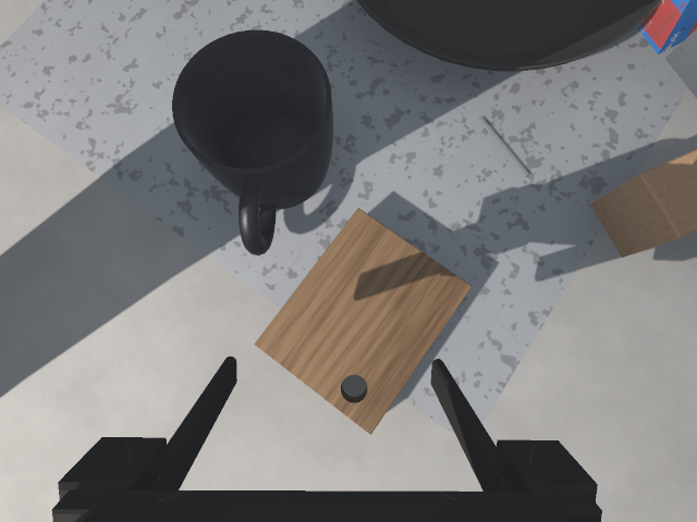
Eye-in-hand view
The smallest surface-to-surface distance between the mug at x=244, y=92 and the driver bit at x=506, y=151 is 99 mm.
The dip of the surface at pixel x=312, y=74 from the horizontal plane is 89°.
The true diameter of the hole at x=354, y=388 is 14 mm.
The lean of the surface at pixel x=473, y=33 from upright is 90°.
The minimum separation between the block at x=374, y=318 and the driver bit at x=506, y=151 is 86 mm.
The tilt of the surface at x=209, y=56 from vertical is 2°.
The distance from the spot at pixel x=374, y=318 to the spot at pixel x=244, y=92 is 155 mm.
